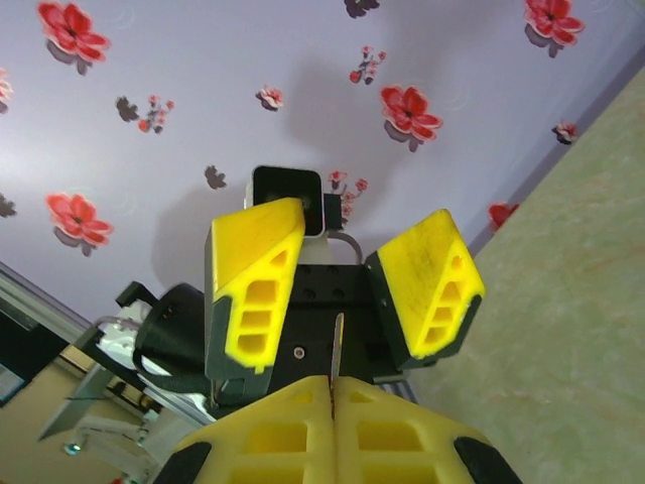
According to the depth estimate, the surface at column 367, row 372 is 7 inches from the camera.
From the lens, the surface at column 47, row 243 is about 27 inches away.
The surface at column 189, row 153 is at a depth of 26 inches.
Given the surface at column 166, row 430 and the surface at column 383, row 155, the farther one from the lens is the surface at column 166, row 430.
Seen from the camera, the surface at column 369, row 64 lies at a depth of 25 inches.
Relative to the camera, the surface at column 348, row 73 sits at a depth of 25 inches.
